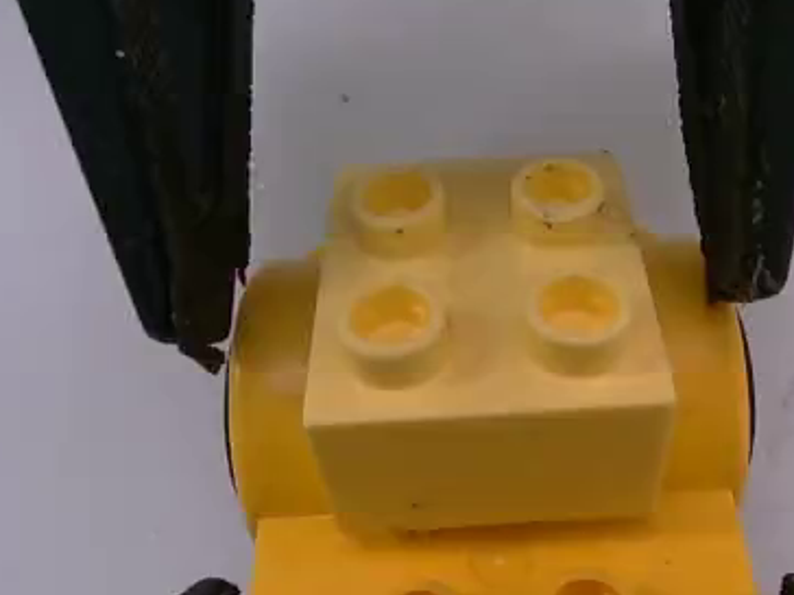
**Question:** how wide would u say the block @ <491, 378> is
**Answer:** around 3.3 cm

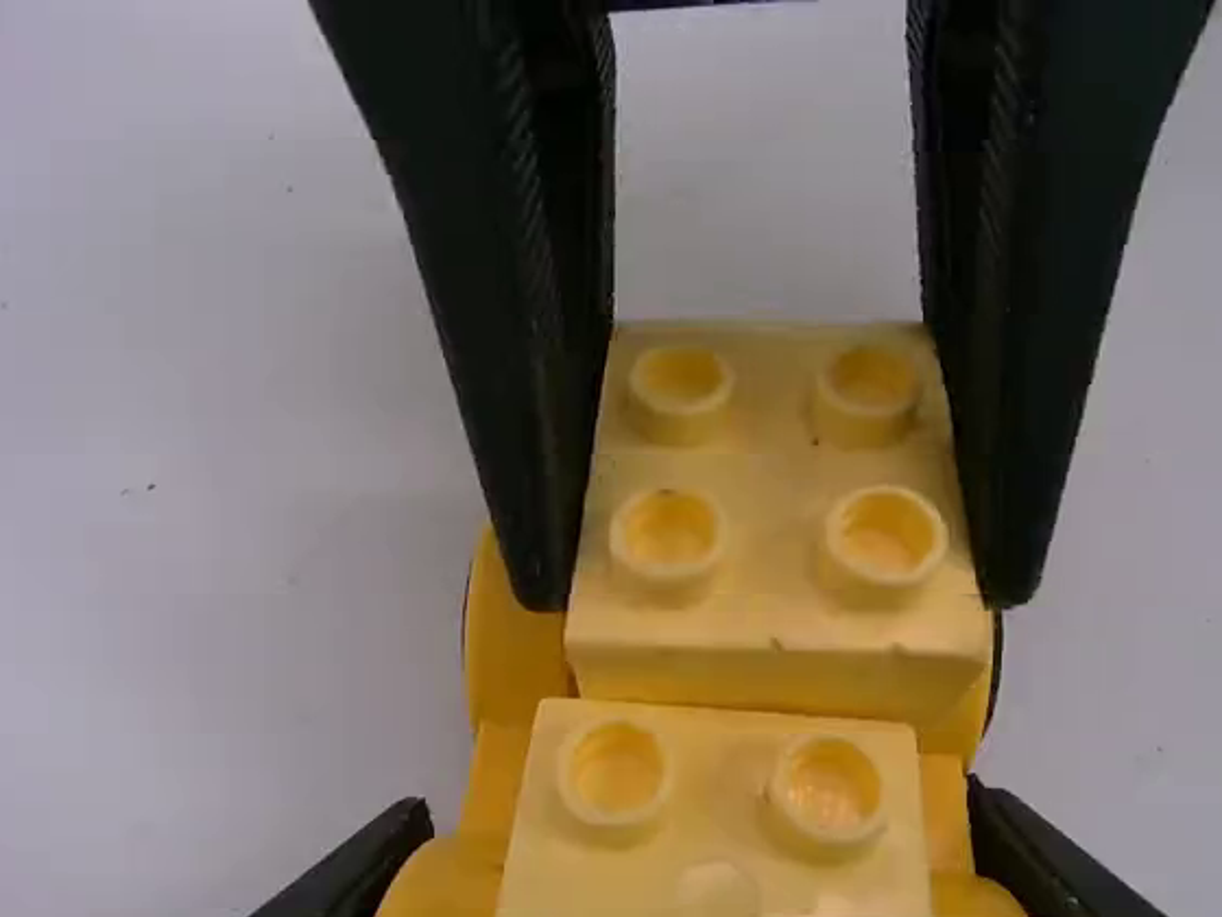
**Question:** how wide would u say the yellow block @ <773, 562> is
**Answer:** around 3.3 cm

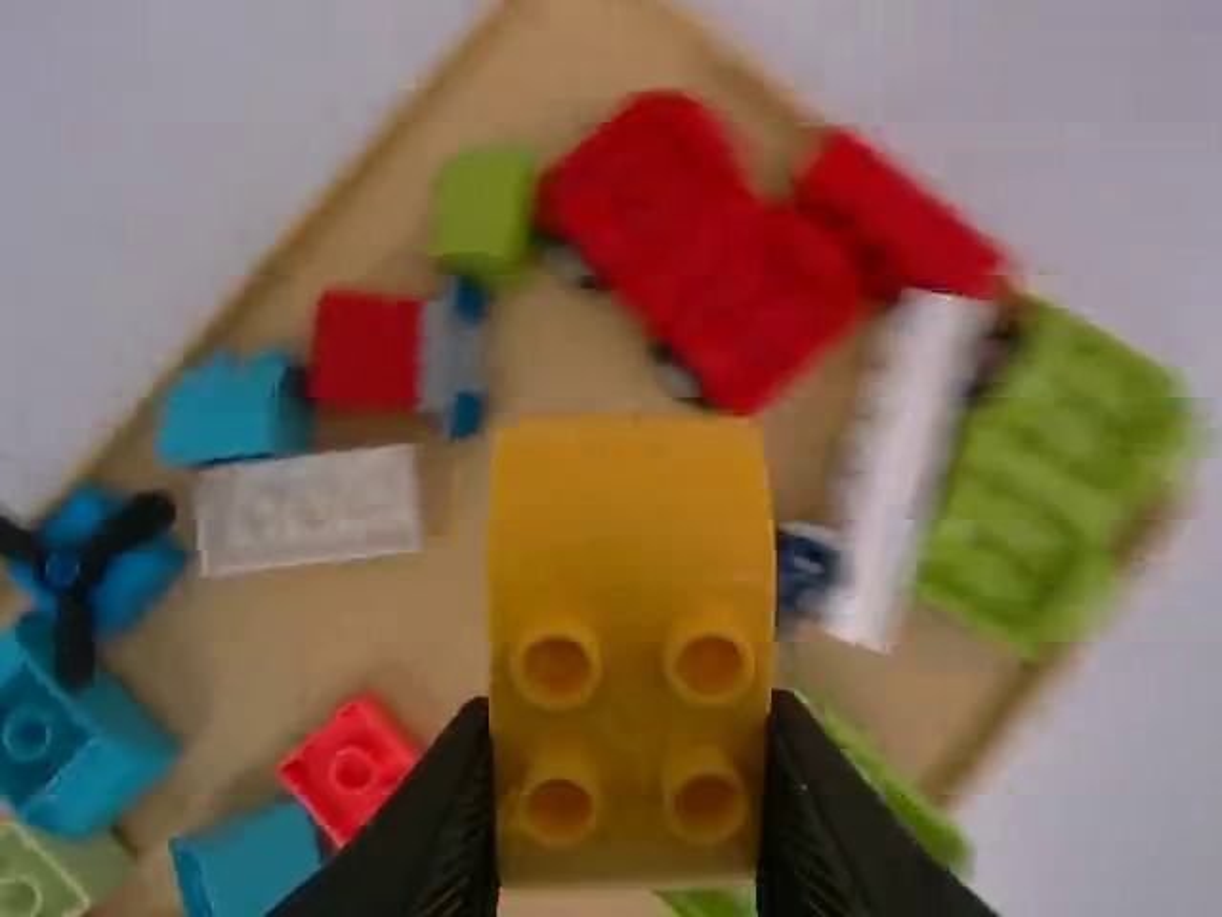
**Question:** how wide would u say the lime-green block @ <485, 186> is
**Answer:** around 2.7 cm

